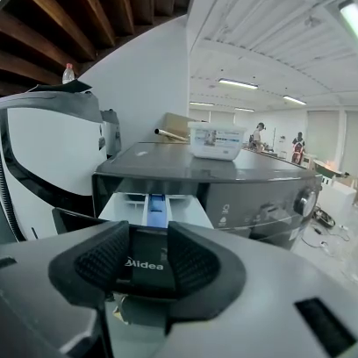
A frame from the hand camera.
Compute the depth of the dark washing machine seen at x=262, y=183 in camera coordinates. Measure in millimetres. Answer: The camera is 242 mm from the dark washing machine seen at x=262, y=183.
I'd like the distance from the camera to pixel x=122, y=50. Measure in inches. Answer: It's about 39.9 in away.
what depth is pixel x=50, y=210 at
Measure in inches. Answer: About 12.2 in from the camera.
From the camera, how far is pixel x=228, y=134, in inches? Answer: I'd say 13.6 in.
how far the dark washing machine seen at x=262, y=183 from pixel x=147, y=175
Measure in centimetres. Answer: approx 21.2 cm
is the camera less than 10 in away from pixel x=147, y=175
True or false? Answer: True.
